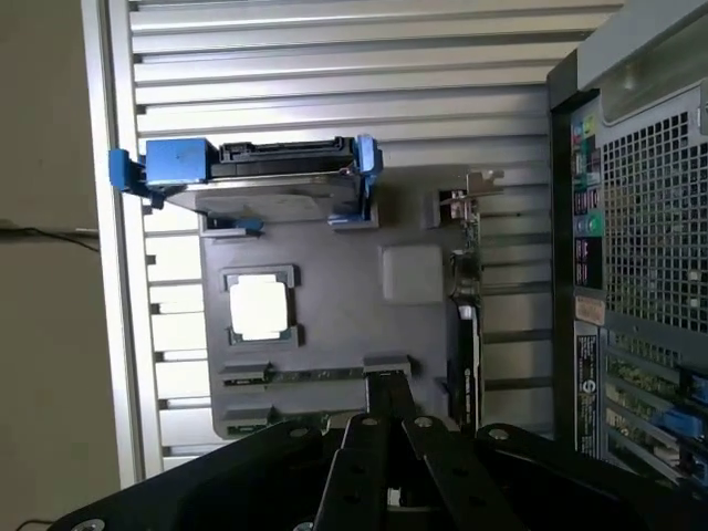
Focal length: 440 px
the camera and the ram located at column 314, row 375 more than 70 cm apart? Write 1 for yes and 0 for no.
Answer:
0
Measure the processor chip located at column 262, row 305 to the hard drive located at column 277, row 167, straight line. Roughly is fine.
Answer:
~16 cm
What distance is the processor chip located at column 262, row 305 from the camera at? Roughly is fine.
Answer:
~33 cm
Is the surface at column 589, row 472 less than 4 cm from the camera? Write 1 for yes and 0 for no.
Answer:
0
